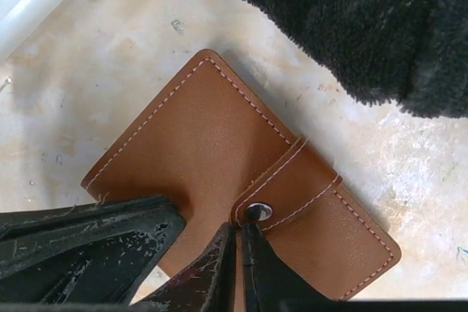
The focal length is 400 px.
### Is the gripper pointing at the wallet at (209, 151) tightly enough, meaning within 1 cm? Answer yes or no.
no

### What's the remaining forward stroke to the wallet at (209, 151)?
0.8 in

